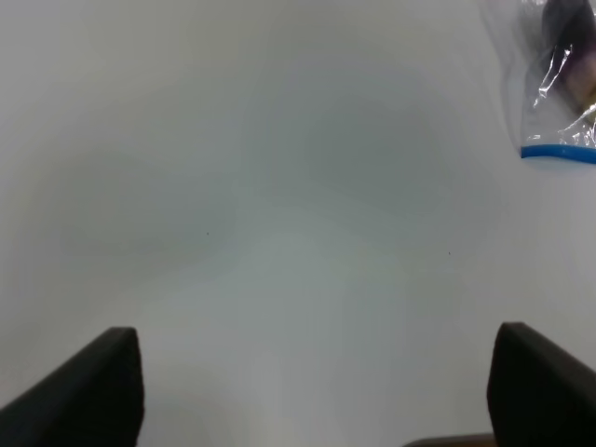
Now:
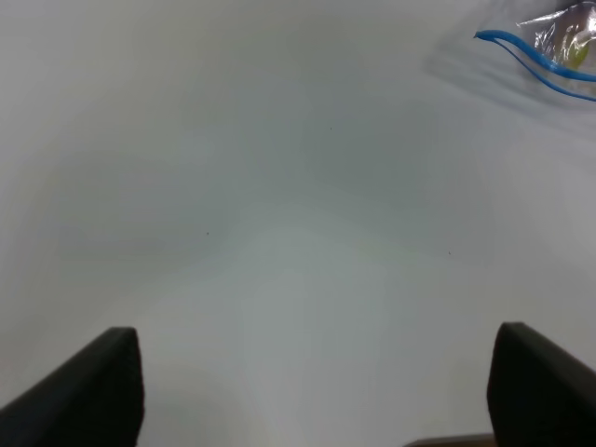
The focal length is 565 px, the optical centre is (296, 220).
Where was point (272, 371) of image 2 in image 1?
[272, 371]
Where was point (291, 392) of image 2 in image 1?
[291, 392]
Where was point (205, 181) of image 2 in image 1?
[205, 181]
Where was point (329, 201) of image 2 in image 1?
[329, 202]
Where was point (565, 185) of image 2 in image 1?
[564, 188]
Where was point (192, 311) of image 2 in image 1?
[192, 311]
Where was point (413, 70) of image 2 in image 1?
[412, 72]
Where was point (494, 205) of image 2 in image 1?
[494, 207]
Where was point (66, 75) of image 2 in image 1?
[66, 74]
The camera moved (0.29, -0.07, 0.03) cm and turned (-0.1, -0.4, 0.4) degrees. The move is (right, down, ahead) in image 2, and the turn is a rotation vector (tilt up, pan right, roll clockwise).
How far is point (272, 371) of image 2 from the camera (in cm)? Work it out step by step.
Match in image 1: (272, 371)
Lens distortion: small
With the camera's turn undone = (272, 371) rotated by (0.1, 0.4, -0.4) degrees = (277, 370)
Disparity in x = 277 - 272 = 5 px, too small to triangulate
Estimated depth ~ 35.1 cm
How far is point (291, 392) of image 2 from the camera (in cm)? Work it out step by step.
Match in image 1: (291, 392)
Lens distortion: small
With the camera's turn undone = (291, 392) rotated by (0.1, 0.4, -0.4) degrees = (296, 391)
Disparity in x = 296 - 291 = 5 px, too small to triangulate
Estimated depth ~ 34.3 cm
